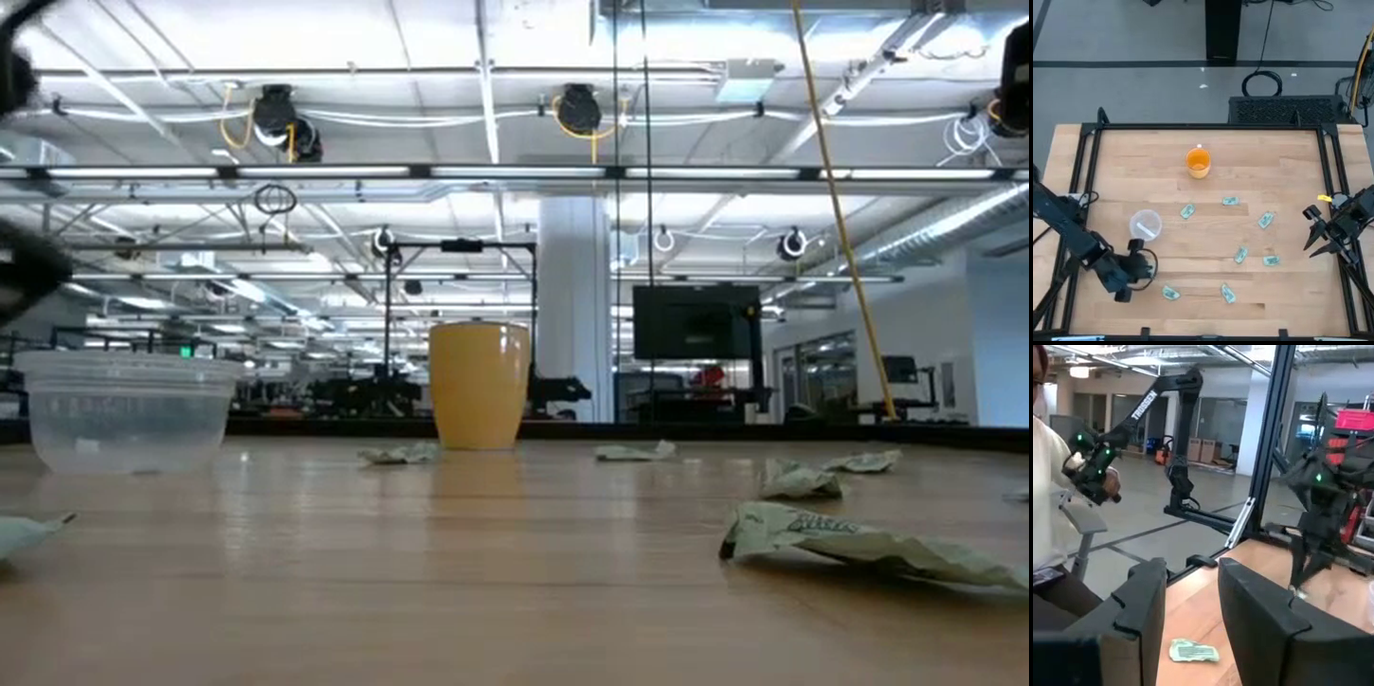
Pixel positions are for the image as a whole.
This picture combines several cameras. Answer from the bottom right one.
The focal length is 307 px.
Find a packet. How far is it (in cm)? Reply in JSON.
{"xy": [1194, 651], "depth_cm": 36.5}
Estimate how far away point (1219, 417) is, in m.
4.996
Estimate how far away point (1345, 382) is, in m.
4.385
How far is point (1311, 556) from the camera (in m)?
0.516
